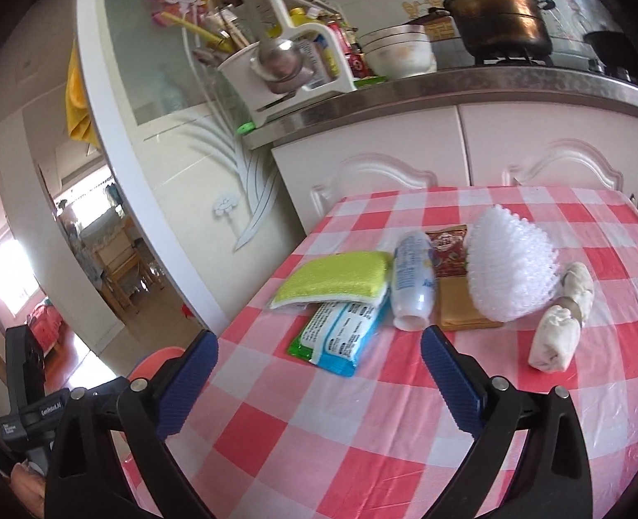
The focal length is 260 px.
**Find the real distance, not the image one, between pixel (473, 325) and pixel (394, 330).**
About 2.8 inches

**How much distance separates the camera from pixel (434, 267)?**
About 8.2 inches

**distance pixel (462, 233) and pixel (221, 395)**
About 12.1 inches

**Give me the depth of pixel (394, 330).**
About 8.3 inches

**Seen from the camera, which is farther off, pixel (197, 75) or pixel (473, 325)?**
Pixel (197, 75)

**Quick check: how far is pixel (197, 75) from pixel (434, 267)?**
About 24.5 inches

